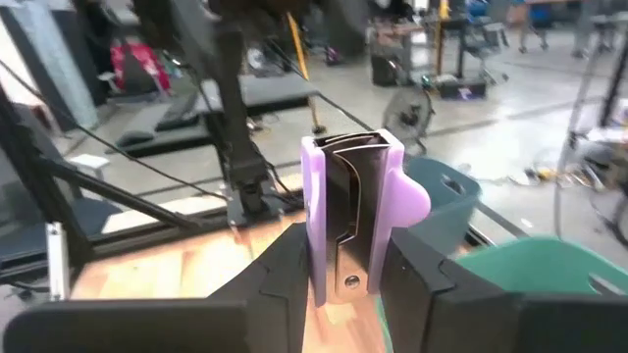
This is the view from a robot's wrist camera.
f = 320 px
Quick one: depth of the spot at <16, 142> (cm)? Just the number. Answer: 52.0
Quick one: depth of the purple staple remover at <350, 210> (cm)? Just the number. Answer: 8.3
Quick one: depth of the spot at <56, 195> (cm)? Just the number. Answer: 57.8
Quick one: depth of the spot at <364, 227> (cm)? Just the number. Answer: 8.6
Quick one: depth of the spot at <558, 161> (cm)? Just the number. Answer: 248.3
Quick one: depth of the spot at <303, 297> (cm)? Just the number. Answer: 8.2
